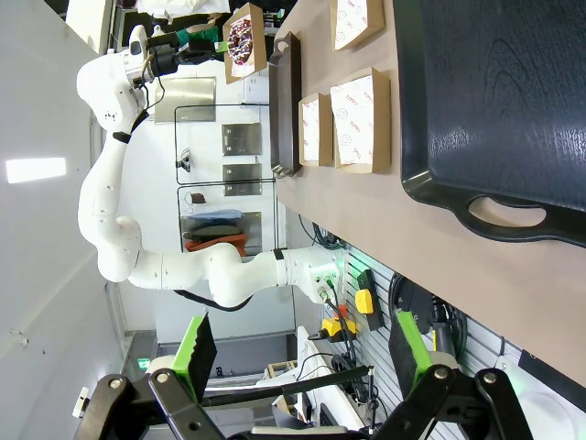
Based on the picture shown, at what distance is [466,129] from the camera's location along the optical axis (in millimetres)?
279

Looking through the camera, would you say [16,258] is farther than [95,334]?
No

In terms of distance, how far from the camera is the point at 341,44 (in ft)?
1.581

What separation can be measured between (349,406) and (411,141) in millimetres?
763

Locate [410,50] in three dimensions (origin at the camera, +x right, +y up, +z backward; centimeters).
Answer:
(12.8, 20.0, -32.5)

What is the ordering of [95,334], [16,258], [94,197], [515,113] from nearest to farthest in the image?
[515,113]
[94,197]
[16,258]
[95,334]

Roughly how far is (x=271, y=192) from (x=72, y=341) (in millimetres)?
2991

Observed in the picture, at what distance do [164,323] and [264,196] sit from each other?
2247 mm

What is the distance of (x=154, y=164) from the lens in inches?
156.28

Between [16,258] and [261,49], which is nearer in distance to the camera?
[261,49]

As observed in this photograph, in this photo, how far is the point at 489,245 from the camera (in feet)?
0.880

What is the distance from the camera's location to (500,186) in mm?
248

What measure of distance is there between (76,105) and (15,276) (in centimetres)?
214.8

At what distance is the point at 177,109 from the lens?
12.846 feet

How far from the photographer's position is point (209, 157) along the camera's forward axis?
4103mm

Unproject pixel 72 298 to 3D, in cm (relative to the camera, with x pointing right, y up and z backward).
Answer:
(-225.7, -71.1, -275.8)

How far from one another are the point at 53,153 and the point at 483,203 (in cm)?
346.6

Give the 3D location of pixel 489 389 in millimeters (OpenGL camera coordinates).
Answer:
(57, -48, -79)

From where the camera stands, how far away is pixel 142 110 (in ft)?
2.232

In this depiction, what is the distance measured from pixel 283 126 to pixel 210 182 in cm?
337.4

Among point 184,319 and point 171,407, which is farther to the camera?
point 184,319

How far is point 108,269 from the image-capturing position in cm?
78.6

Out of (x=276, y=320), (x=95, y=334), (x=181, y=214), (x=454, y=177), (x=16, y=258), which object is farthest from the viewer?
(x=276, y=320)
